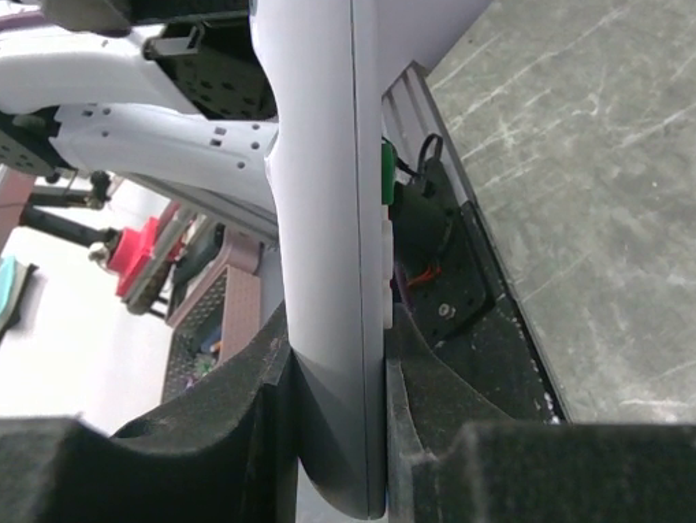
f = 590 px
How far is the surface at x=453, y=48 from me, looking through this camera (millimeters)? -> 659 millimeters
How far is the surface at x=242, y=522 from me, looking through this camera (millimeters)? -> 58 millimeters
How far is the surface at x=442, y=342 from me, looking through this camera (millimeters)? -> 468 millimeters
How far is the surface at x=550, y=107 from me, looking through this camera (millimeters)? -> 481 millimeters
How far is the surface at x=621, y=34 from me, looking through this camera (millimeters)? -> 445 millimeters
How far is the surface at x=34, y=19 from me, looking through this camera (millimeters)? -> 375 millimeters
